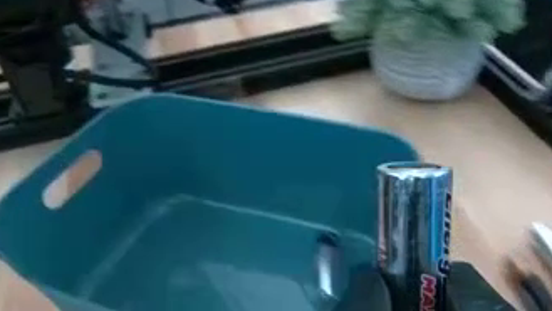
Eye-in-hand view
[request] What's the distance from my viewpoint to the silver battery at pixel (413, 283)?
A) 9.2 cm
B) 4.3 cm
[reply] A
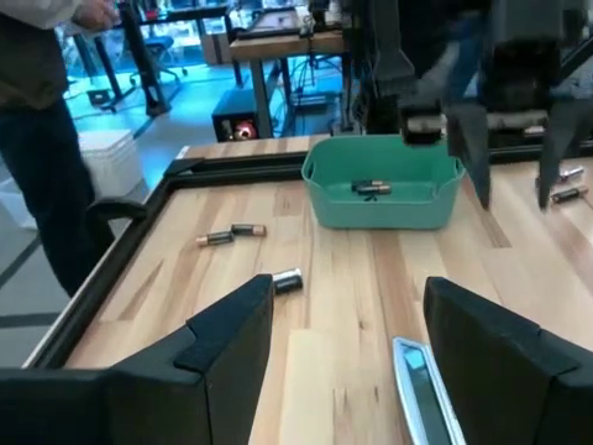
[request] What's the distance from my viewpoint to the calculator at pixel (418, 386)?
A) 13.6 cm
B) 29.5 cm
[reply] B
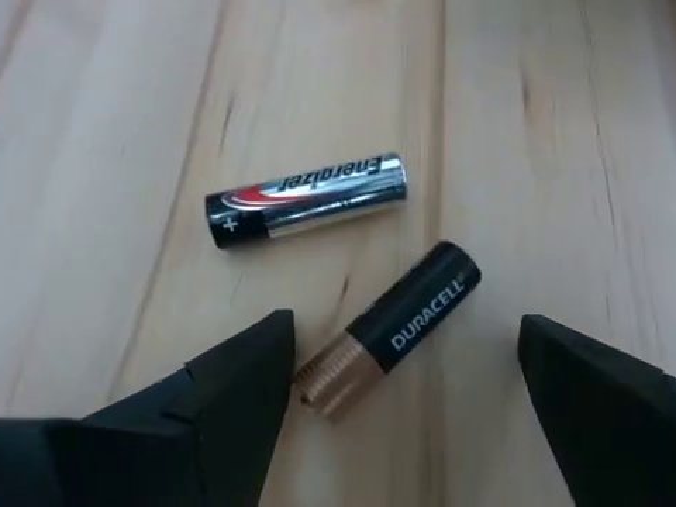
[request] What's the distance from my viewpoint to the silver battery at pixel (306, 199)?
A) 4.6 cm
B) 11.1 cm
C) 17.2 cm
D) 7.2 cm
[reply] B
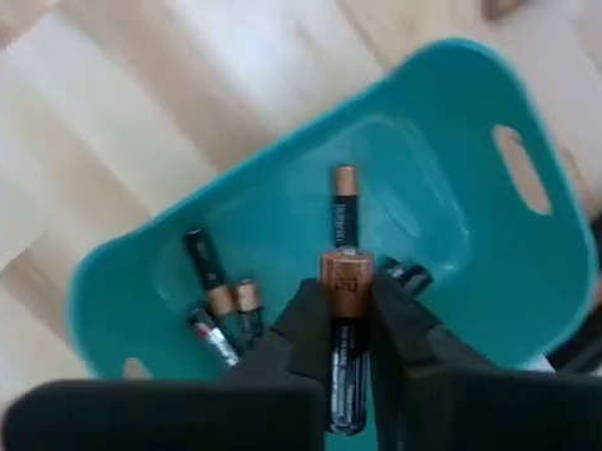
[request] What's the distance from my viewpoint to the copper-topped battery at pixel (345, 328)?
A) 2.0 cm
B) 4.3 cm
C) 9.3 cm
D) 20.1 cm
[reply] C
